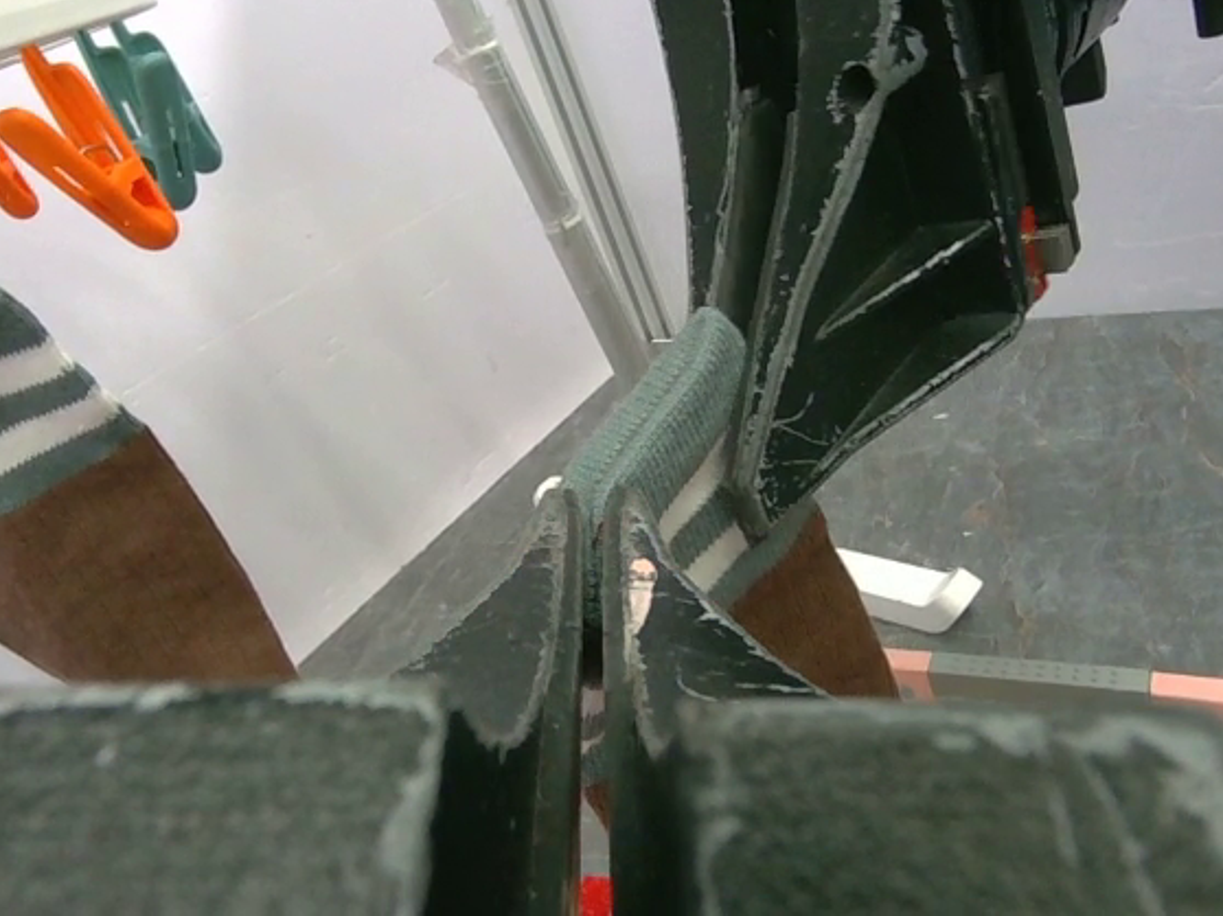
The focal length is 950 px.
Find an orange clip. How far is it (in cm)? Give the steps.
Location: (82, 154)
Endpoints: (61, 190), (116, 124)
Size in pixels = sqrt((116 - 61)^2 + (190 - 124)^2) = 86 px
True size: about 2.6 cm
Depth = focal length * true size / size in pixels = 950 * 2.6 / 86 = 28.7 cm
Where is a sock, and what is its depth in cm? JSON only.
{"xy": [5, 476], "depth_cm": 23.5}
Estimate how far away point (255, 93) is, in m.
0.739
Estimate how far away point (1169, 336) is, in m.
0.682
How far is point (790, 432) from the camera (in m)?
0.173
